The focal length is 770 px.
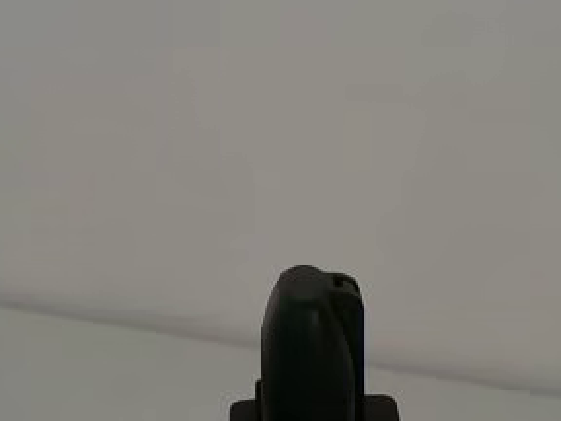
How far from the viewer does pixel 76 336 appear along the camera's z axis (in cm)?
46.3

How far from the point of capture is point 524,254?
1.400 feet

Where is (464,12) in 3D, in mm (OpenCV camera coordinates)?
(92, -98, 388)

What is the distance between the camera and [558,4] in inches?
14.76

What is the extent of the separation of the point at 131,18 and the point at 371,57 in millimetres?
139

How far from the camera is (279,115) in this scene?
44.1cm

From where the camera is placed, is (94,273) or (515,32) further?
(94,273)

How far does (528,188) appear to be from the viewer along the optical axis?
0.412 meters

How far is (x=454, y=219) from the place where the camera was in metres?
0.431

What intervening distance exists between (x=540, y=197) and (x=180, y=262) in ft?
0.755

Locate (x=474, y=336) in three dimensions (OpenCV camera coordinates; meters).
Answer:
(0.117, 0.076, 0.456)

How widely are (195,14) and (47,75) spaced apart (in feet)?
0.358

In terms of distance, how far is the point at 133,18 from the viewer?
44.2 centimetres

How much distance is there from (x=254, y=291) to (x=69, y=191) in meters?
0.140

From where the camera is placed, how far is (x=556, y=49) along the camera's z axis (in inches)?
15.07

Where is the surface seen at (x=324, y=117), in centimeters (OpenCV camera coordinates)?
(2.4, -5.1, 43.2)

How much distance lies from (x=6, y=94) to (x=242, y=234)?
0.176 meters

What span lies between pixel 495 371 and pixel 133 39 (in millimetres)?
292

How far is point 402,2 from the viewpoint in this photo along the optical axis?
0.396m
